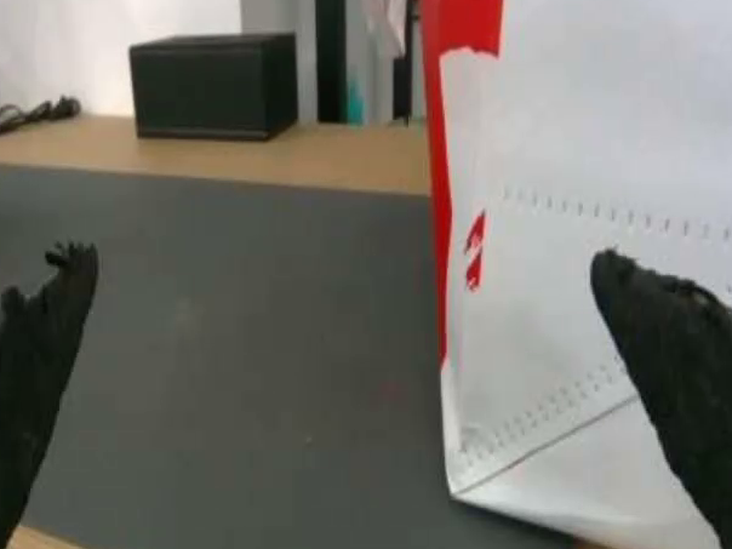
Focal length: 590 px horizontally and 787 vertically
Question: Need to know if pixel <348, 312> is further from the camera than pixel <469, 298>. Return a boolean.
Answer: True

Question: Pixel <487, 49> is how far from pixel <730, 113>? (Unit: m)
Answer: 0.074

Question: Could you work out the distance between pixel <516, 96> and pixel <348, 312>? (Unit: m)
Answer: 0.195

